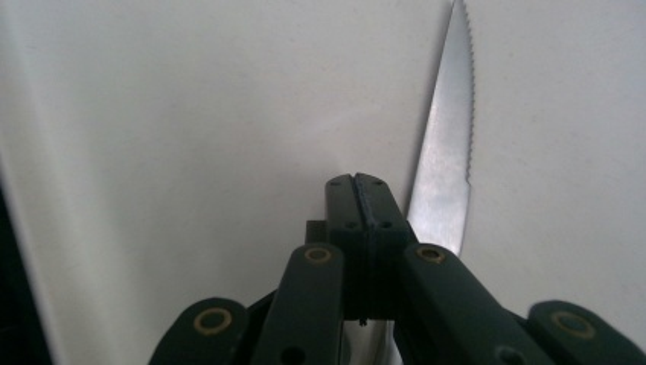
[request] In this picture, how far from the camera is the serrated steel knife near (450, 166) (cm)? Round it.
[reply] 12 cm
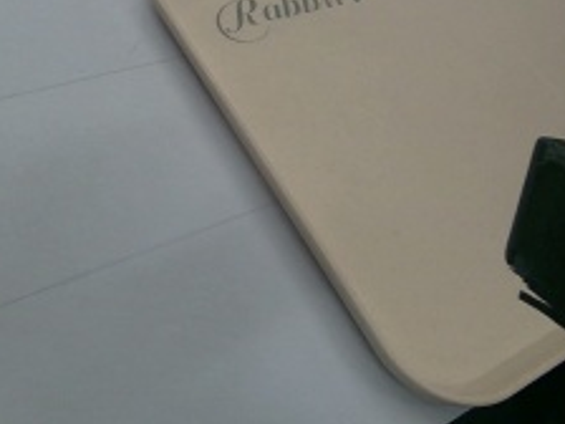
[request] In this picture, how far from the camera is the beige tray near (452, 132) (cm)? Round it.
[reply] 29 cm
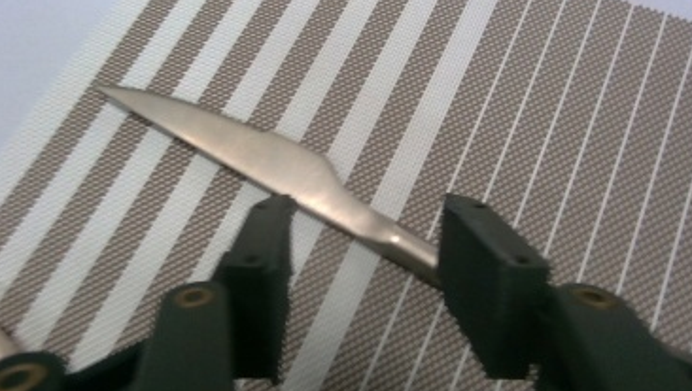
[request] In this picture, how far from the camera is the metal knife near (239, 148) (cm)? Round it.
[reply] 15 cm
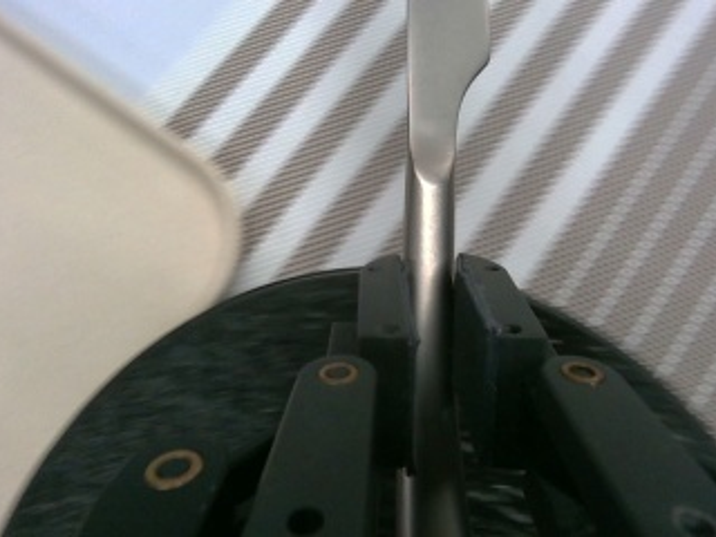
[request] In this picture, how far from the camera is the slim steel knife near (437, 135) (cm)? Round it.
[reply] 12 cm
